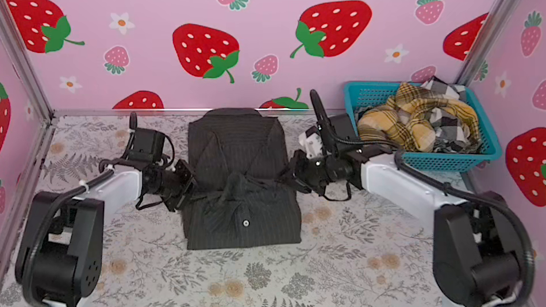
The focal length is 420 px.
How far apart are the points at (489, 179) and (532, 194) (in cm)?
17.0
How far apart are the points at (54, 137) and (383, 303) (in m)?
0.942
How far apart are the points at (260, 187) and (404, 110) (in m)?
0.469
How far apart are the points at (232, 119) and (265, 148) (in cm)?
13.2
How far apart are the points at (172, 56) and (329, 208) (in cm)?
56.9
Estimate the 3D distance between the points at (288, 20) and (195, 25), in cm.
23.5
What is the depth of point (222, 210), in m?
0.945
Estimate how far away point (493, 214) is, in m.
0.554
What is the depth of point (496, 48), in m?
1.056
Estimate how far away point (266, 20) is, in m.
1.054
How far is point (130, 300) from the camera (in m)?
0.888
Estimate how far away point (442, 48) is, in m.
1.109
